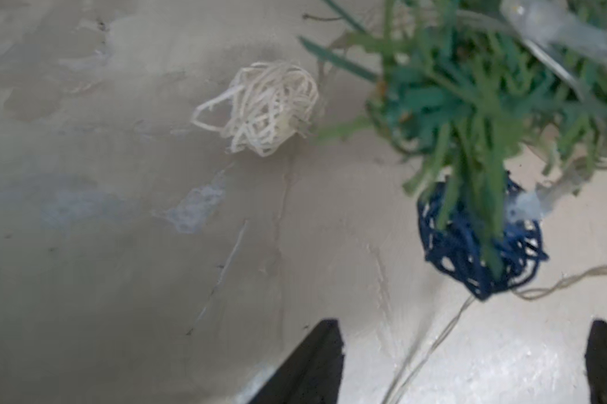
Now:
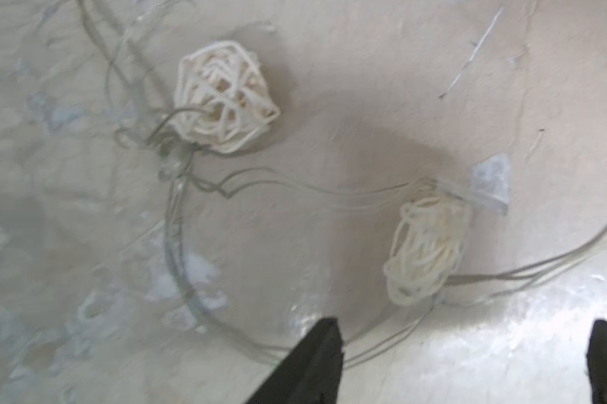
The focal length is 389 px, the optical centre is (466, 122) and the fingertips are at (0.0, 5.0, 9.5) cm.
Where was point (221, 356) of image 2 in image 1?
out of view
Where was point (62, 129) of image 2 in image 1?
out of view
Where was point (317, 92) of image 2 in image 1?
[21, 386]
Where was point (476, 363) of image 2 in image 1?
out of view
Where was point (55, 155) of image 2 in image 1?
out of view
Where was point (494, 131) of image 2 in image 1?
[255, 347]
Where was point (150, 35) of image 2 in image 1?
out of view
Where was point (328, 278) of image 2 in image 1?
out of view
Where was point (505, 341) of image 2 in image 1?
out of view
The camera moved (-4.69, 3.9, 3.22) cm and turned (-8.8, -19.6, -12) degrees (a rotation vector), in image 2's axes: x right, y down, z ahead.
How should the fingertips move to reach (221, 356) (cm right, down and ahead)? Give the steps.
Same point in image 1: out of view, so can't triangulate
Estimated depth ≈ 13.0 cm
Right of the camera ≈ -8.2 cm
Down from the camera ≈ 7.4 cm
Offset = (right, down, depth) - fingertips = (-8.2, 7.4, 13.0) - (0.0, 5.0, 9.5) = (-8.2, 2.4, 3.5) cm
Between the fingers? no
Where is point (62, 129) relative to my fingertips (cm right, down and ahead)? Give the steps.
Same point in image 1: out of view, so can't triangulate
Estimated depth ≈ 12.7 cm
Right of the camera = (x - centre x) · depth / focal length = (62 - 466) · 12.7 / 389 = -13.2 cm
Down from the camera = (y - centre y) · depth / focal length = (129 - 122) · 12.7 / 389 = 0.2 cm
Offset = (right, down, depth) - fingertips = (-13.2, 0.2, 12.7) - (0.0, 5.0, 9.5) = (-13.2, -4.8, 3.2) cm
Between the fingers? no
